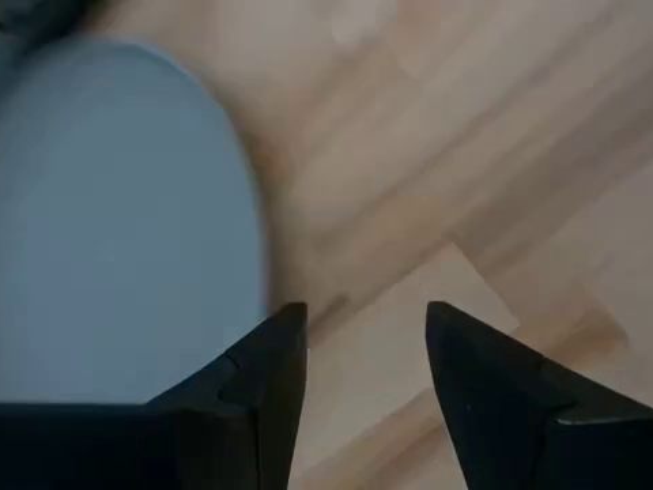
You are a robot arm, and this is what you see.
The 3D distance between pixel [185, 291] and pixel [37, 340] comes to 12 centimetres.
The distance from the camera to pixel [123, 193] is 25 centimetres.
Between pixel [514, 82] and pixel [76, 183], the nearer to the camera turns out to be pixel [514, 82].
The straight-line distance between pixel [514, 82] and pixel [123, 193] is 21 centimetres.
